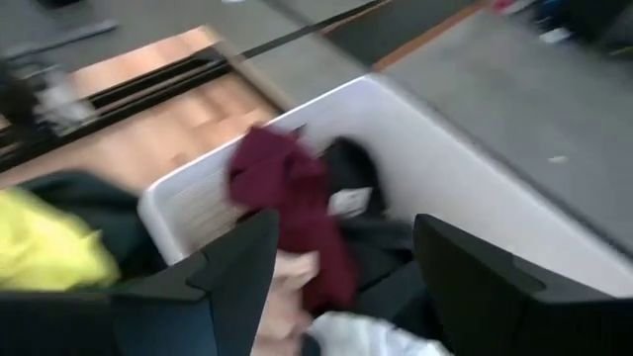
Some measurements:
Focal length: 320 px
(1) Is the white paper tag near 348,202 narrow enough relative to a 50 millimetres gripper opening?
1) No
2) Yes
Solution: 2
(2) I need the maroon garment near 278,178 at the dark green garment near 71,189. Do I move it left or right in the picture?
1) right
2) left
Solution: 2
(3) Left or right: which way does the white paper tag near 348,202 travel to reach the dark green garment near 71,189 in this shot?
1) left
2) right
Solution: 1
(4) The maroon garment near 278,178 stays put; if you carried the yellow garment near 55,258 there, would you move it right or left across the image?
1) right
2) left
Solution: 1
(5) which way does the white paper tag near 348,202 move in the image to get to the yellow garment near 55,258, up or down?
1) up
2) down
Solution: 2
